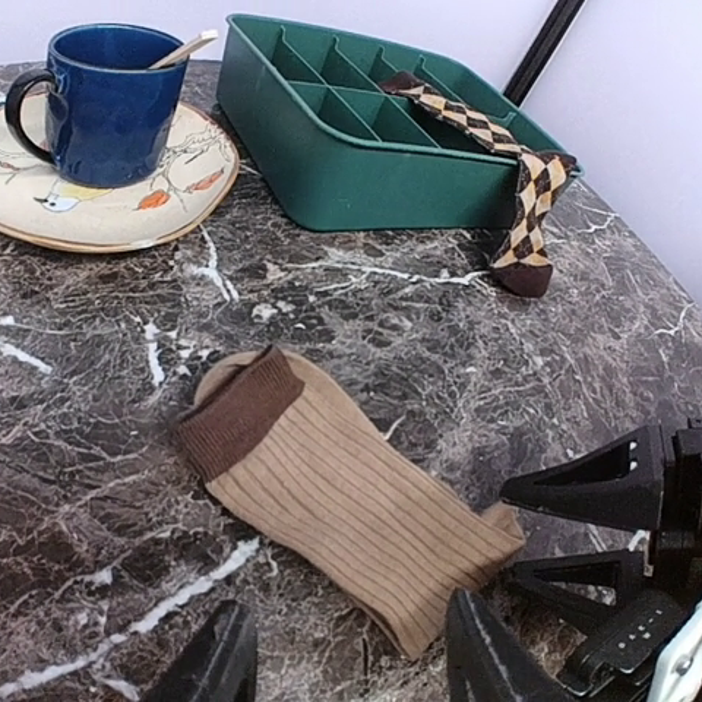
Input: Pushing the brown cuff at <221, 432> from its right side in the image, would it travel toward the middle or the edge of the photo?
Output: the edge
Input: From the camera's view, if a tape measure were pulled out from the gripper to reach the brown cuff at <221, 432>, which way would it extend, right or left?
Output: left
